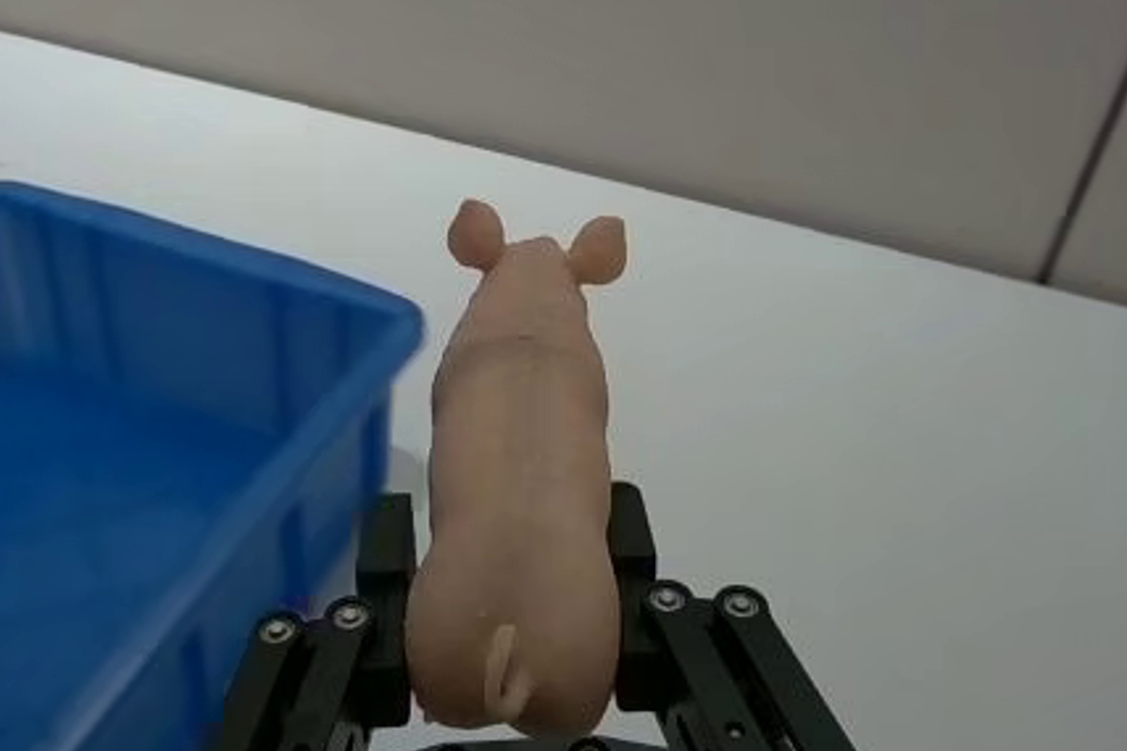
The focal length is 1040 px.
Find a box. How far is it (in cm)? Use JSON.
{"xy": [32, 220], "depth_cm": 36.4}
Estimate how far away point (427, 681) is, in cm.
14.0
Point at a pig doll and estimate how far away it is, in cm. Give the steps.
Location: (520, 446)
Endpoints: (429, 460), (610, 475)
Size in the image = √((610 − 429)² + (475 − 460)²) = 182 px
Actual size ≈ 2.8 cm
Depth = focal length × actual size ÷ size in the image = 1040 × 2.8 ÷ 182 = 16.0 cm
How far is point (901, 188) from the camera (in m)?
0.51
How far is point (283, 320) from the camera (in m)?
0.34
